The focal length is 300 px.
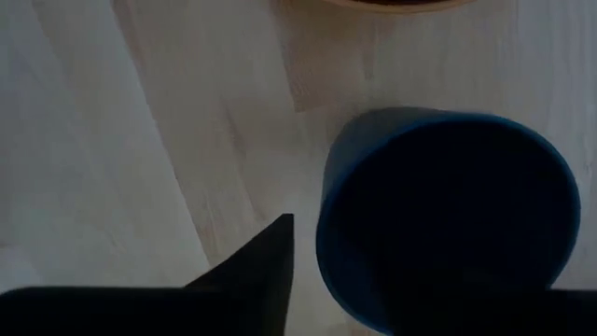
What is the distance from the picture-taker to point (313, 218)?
0.672 feet

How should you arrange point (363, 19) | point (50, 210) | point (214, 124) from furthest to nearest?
point (50, 210) > point (214, 124) > point (363, 19)

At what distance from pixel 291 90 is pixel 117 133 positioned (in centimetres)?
11.4

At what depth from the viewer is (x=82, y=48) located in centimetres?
17.4

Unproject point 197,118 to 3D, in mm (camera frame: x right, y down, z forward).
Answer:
(-64, -32, 185)

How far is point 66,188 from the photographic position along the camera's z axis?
20.3 centimetres

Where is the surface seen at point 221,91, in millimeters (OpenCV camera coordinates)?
(-48, -47, 180)

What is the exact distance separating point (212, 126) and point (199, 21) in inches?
2.35

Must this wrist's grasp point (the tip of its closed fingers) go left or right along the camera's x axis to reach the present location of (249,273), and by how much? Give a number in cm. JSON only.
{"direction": "left", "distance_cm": 2.1}

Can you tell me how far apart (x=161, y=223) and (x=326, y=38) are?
0.533 ft

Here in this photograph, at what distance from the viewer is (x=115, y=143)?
0.631ft

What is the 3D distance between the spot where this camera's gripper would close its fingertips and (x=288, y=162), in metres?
0.089

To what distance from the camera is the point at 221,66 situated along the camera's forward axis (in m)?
0.176

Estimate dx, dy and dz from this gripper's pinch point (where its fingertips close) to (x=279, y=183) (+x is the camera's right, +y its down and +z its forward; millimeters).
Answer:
(-25, -10, 88)

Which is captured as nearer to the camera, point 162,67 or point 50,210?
point 162,67

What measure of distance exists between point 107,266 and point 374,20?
0.247 m

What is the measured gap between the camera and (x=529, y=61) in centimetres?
17.0

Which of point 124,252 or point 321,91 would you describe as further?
point 124,252

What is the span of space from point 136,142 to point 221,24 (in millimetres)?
91

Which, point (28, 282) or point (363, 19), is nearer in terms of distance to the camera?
point (363, 19)

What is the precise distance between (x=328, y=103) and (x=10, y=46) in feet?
0.621

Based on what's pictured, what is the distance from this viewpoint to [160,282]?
8.88 inches

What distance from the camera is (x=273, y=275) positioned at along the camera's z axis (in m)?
0.064

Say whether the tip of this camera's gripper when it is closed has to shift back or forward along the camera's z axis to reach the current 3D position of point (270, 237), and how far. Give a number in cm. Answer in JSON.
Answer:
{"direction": "back", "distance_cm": 3.0}

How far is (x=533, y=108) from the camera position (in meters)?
0.178

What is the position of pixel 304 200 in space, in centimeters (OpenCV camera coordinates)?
(0.2, 2.0, 20.1)

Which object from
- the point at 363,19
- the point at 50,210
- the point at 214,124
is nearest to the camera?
the point at 363,19
